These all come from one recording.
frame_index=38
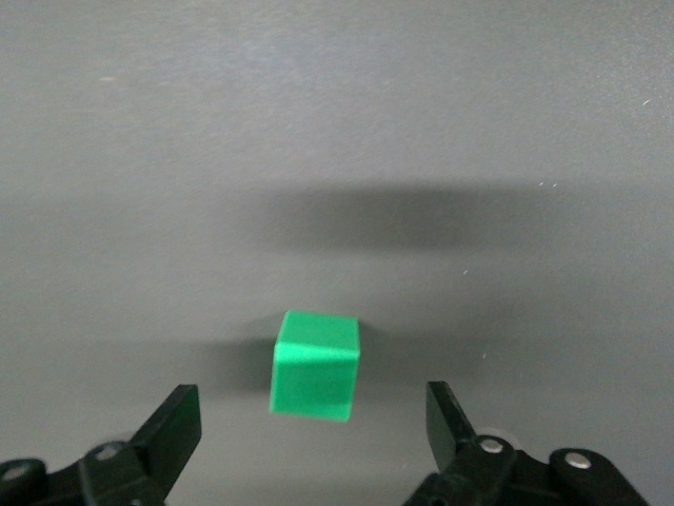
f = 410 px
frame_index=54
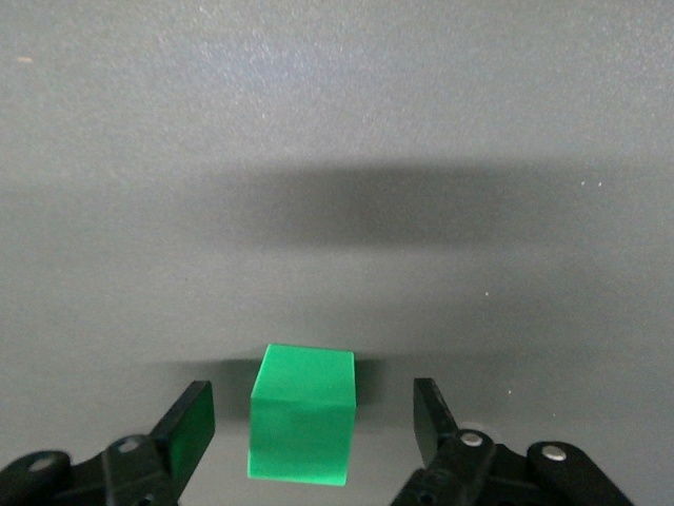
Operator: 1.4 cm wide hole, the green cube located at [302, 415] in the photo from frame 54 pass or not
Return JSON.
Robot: {"answer": false}
